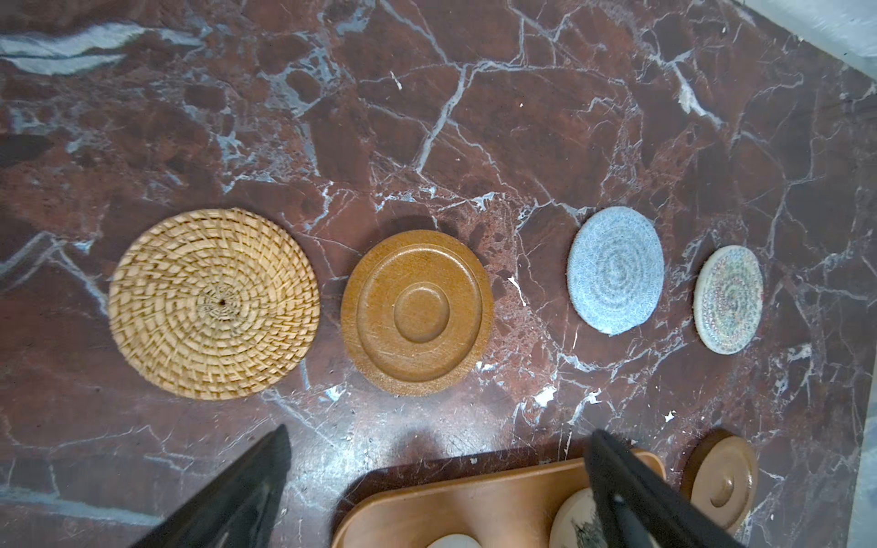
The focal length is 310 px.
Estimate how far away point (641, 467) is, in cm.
7.5
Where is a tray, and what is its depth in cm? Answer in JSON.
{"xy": [500, 507], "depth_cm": 25.4}
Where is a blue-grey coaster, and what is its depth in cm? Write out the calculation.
Position in the image: (616, 255)
Endpoints: (615, 207), (615, 334)
Size in pixels = 334 − 207 = 127 px
Actual size ≈ 10.5 cm
Distance from the camera = focal length × actual size ÷ size in pixels = 310 × 10.5 ÷ 127 = 25.6 cm
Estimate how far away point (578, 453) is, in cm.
28.0
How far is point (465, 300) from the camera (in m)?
0.225
